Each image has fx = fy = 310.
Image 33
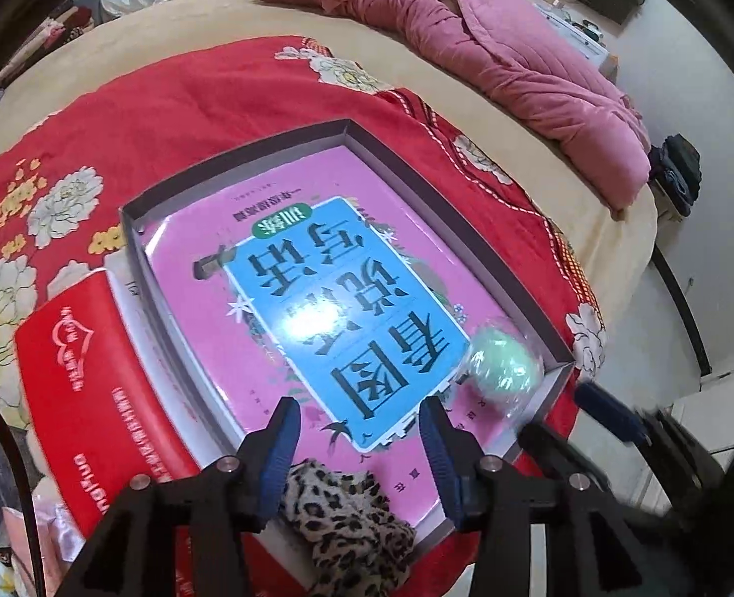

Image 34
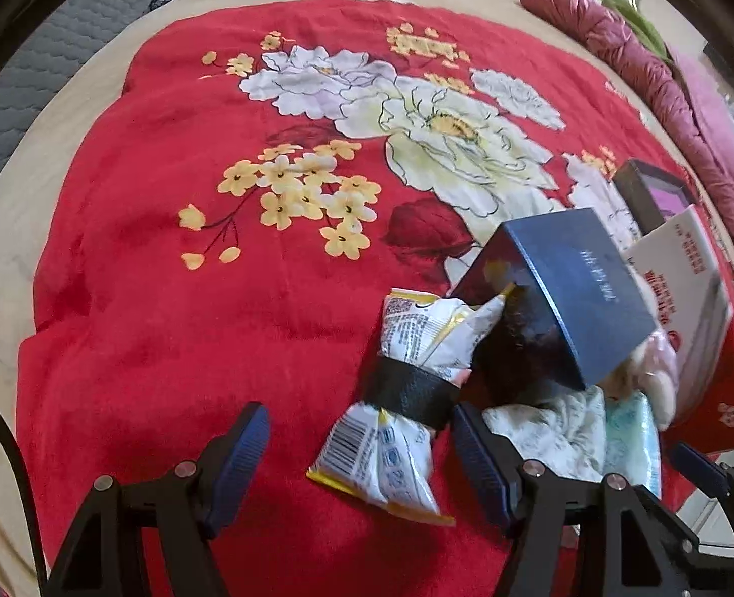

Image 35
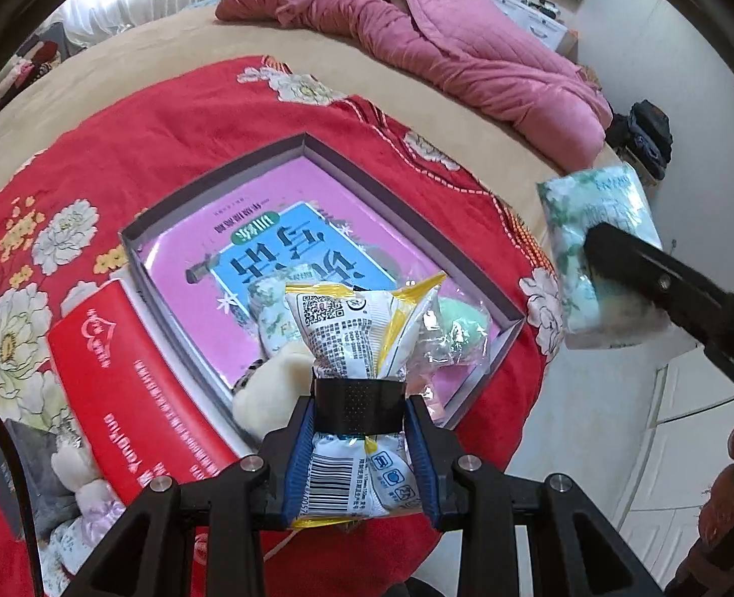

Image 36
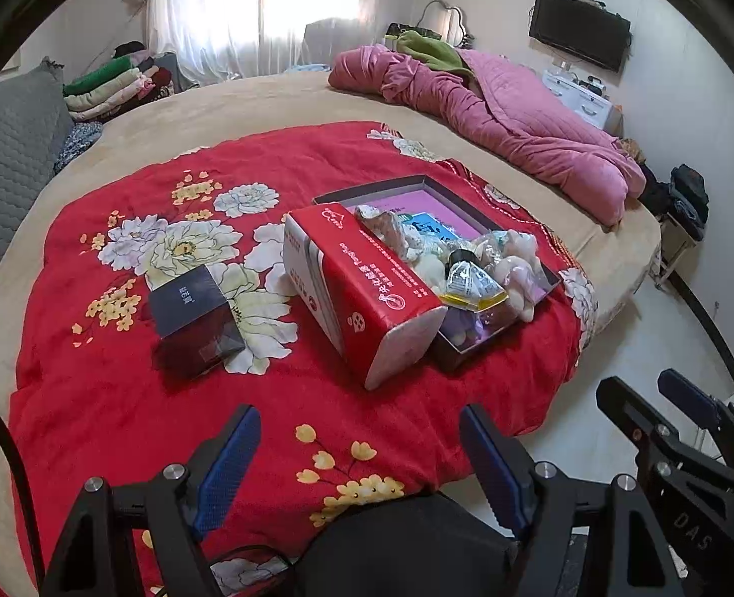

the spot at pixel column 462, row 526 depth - 21.2 cm
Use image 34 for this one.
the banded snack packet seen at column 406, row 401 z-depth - 11.1 cm
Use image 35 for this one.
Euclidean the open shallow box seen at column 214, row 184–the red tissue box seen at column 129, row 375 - 21.6 cm
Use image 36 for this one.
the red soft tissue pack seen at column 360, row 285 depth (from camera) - 25.3 cm
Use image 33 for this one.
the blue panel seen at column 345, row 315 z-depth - 20.8 cm
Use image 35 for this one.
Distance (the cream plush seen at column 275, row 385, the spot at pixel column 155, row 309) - 12.1 cm
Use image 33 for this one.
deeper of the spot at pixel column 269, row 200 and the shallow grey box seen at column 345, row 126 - the shallow grey box seen at column 345, row 126
